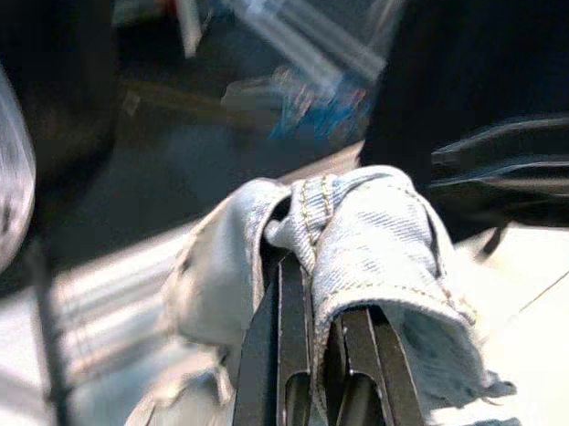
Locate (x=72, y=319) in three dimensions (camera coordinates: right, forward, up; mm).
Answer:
(-466, 821, -235)

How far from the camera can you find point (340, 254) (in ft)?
0.274

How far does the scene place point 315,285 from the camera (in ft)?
0.267

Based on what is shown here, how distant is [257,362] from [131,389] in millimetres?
826

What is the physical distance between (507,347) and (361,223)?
969mm

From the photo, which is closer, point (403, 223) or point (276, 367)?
point (276, 367)

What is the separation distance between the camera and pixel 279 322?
75 mm

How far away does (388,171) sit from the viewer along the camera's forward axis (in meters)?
0.116

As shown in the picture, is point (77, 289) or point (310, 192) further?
point (77, 289)

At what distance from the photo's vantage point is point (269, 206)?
121mm

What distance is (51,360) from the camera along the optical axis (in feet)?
2.156

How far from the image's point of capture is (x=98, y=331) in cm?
81.2

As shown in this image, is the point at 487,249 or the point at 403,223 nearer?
the point at 403,223

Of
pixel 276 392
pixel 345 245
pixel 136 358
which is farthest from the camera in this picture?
pixel 136 358

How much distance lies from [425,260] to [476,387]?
0.125ft

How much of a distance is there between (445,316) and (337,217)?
0.035m

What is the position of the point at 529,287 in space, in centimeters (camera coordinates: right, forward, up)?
(63.4, 95.3, -19.4)

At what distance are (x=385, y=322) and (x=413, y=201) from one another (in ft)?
0.136

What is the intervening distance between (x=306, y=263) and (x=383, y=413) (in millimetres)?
38

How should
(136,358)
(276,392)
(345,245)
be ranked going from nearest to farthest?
(276,392), (345,245), (136,358)

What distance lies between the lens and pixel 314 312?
0.076 metres

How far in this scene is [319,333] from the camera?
0.075 meters

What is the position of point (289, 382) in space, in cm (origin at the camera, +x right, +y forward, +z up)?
(0.1, 6.6, -3.0)
